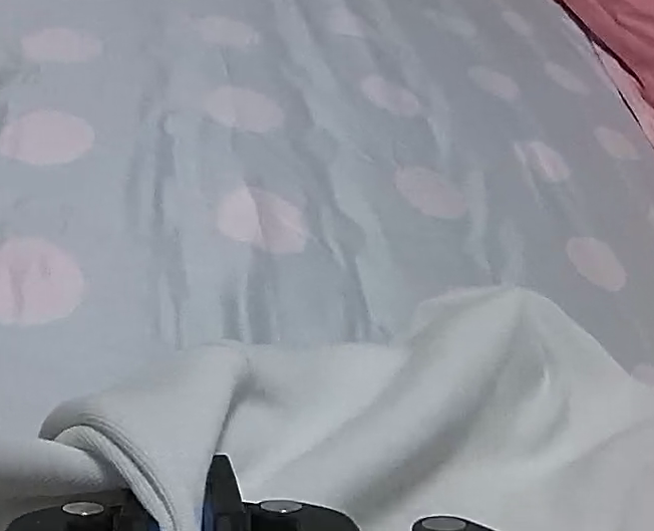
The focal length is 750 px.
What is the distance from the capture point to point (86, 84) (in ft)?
1.95

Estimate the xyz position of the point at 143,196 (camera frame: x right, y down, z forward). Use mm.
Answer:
(-128, -49, 516)

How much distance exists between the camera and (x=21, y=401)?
0.37 meters

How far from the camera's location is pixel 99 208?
1.611ft

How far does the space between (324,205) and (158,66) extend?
21.2 cm

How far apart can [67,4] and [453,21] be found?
527 millimetres

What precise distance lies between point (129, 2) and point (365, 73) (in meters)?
0.26

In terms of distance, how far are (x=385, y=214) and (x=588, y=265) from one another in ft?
0.68

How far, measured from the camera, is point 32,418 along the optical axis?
14.27 inches

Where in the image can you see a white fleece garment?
(504,420)

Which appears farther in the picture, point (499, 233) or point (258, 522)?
point (499, 233)

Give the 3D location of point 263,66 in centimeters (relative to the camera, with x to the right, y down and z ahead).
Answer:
(-5.8, -19.3, 71.1)

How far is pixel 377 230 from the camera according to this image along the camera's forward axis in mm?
583

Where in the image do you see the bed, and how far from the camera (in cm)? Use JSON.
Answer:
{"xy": [183, 48], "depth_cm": 68.8}

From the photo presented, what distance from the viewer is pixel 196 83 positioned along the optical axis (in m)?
0.65

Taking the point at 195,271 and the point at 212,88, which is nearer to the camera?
the point at 195,271

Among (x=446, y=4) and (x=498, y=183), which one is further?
(x=446, y=4)

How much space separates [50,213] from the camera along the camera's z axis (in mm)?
472

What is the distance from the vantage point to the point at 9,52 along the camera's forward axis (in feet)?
1.95
